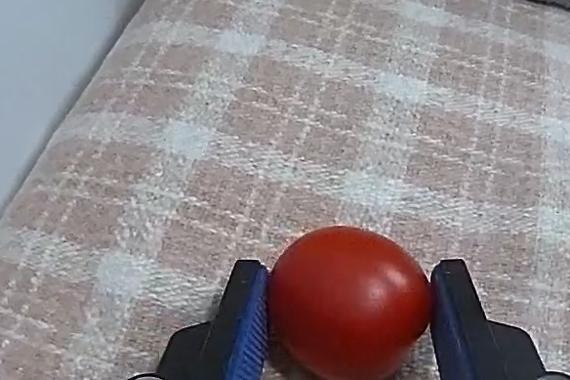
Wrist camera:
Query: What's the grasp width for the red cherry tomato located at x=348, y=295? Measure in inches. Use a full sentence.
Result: The red cherry tomato located at x=348, y=295 measures 1.2 inches across.
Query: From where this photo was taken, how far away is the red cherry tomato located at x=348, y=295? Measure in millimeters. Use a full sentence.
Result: Relative to the camera, the red cherry tomato located at x=348, y=295 sits at a depth of 103 millimeters.
